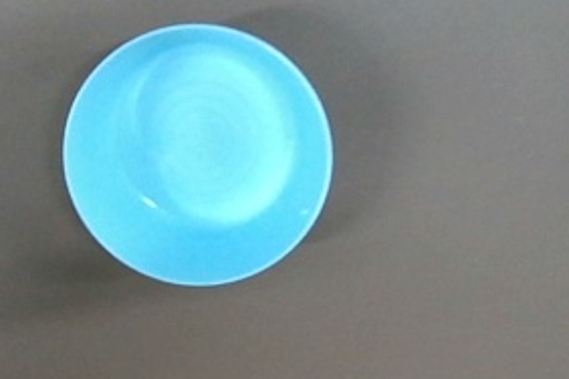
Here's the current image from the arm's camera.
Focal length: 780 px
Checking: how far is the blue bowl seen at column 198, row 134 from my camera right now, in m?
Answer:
0.388 m, roughly.
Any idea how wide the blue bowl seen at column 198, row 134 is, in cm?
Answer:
Around 12.2 cm, I'd say.
